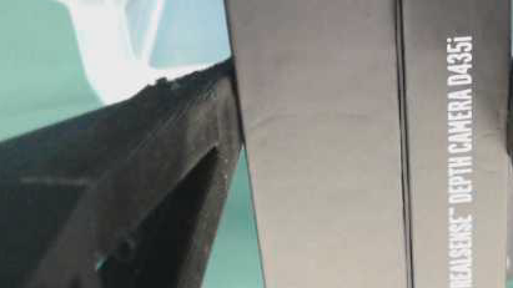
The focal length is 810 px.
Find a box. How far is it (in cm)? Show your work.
Pixel: (366, 0)
Edges: (230, 34), (511, 34)
Apparent size = 511 - 230 = 281 px
Physical size ≈ 5.1 cm
Distance from the camera = focal length × physical size / apparent size = 810 × 5.1 / 281 = 14.7 cm
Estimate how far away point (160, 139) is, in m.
0.117
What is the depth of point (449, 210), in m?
0.164
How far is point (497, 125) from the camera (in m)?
0.156
